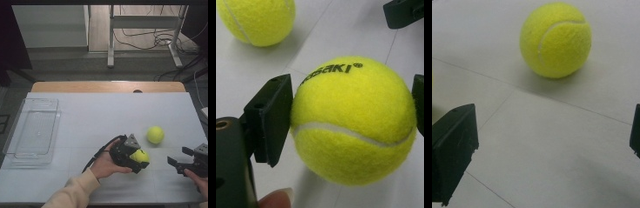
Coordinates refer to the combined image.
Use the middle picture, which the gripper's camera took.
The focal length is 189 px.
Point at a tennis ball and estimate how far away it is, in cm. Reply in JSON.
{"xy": [353, 119], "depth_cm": 7.7}
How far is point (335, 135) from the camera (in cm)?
7.9
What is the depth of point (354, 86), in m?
0.081
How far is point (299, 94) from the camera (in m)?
0.093
